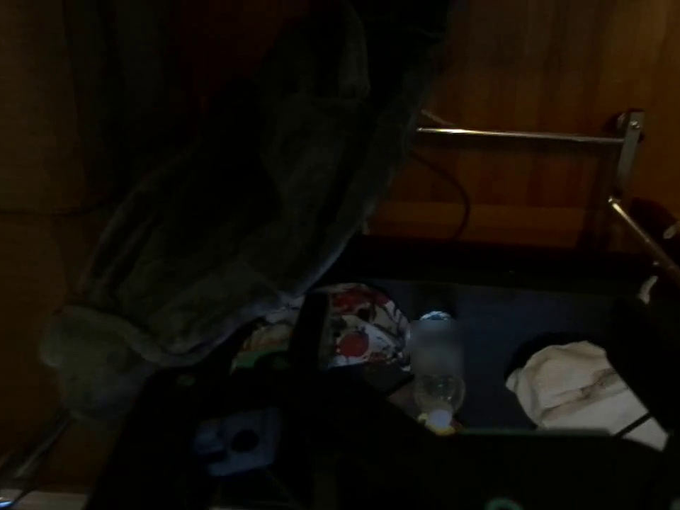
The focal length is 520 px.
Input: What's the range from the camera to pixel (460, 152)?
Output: It's roughly 109.5 centimeters from the lens.
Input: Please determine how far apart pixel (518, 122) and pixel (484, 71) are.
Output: Approximately 12.7 centimeters.
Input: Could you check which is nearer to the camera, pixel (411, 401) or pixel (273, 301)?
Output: Pixel (273, 301) is the nearer one.
